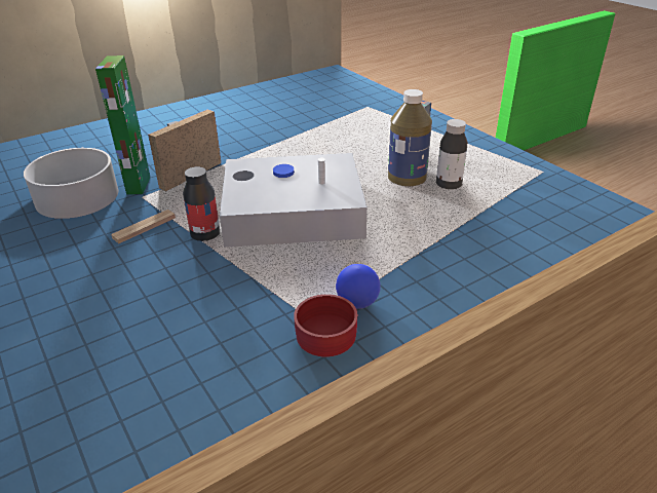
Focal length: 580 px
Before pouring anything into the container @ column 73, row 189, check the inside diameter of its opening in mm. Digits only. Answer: 128
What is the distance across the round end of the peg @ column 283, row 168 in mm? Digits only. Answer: 34
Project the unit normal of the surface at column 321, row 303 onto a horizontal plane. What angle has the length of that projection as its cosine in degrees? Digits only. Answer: 1
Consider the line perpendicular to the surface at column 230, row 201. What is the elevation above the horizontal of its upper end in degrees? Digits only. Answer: 90
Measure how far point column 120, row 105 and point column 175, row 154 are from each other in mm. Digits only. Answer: 122
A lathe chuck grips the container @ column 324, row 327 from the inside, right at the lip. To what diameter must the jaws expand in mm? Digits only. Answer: 69
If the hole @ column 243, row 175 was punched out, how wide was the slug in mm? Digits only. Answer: 34
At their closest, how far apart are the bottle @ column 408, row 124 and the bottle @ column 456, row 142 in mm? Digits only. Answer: 17
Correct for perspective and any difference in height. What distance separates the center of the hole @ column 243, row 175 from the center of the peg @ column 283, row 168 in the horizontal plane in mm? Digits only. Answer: 64
